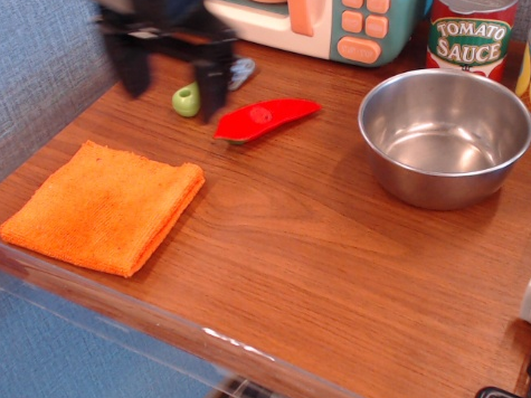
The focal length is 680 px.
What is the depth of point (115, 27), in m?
0.402
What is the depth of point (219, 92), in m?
0.392
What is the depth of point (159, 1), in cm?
36.6
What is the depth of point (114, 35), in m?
0.402
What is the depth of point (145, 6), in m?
0.374
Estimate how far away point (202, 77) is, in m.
0.386
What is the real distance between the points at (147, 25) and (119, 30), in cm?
3.5
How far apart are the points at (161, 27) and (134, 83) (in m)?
0.064
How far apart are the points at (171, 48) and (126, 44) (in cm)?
3.3
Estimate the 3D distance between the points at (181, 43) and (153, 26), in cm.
2.3
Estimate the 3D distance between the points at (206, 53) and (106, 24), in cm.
6.9
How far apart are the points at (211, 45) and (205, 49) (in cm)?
1.1
